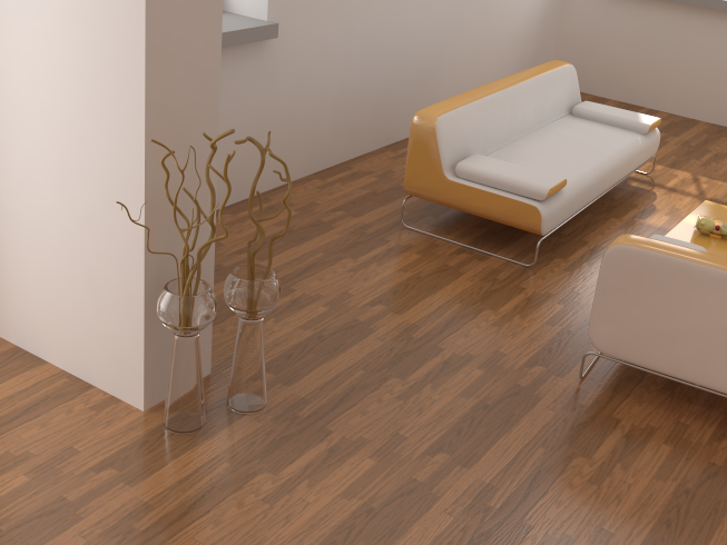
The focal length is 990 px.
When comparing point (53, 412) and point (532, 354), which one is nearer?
point (53, 412)

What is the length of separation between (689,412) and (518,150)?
7.10ft

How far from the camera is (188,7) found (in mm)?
3156

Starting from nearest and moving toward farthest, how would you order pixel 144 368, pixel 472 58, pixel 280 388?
pixel 144 368 → pixel 280 388 → pixel 472 58

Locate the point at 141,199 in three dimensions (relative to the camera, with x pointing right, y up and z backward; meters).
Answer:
(-0.73, 0.24, -3.29)

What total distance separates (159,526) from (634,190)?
4189 millimetres

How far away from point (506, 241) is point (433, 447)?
2.01m

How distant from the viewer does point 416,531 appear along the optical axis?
316 centimetres

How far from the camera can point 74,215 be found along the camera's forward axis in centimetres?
351

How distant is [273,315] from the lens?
4369 mm

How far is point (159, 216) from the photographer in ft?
11.0

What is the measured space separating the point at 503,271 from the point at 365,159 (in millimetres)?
1725

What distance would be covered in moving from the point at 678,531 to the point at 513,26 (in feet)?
17.4

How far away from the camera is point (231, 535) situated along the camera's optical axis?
3.08 metres

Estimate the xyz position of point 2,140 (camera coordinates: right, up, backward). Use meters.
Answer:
(-1.31, 0.48, -3.62)

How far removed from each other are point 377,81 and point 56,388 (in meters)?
3.34

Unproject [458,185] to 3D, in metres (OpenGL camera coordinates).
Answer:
(0.49, 0.46, -5.12)

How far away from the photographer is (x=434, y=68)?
6.91m

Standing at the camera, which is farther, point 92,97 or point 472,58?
point 472,58

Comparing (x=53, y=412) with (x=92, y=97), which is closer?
(x=92, y=97)

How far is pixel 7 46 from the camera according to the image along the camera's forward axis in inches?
135

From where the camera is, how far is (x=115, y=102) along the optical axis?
3.21 m

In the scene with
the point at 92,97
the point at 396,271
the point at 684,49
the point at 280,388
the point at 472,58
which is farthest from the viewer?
the point at 684,49
